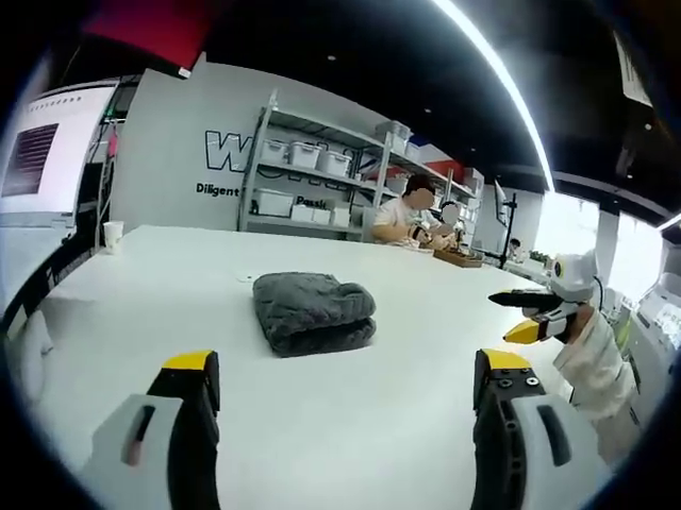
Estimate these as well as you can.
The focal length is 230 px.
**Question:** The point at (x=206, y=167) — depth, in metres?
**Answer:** That's 2.086 m.

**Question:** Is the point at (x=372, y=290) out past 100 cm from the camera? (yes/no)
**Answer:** No

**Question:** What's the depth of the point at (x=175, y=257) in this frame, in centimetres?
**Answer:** Somewhere near 48.3 cm.

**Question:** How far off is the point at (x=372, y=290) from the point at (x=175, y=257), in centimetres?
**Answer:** It's about 54.7 cm.

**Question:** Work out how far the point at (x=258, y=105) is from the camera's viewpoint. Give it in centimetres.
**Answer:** Around 216.5 cm.

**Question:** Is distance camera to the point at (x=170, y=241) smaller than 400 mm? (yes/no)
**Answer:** No

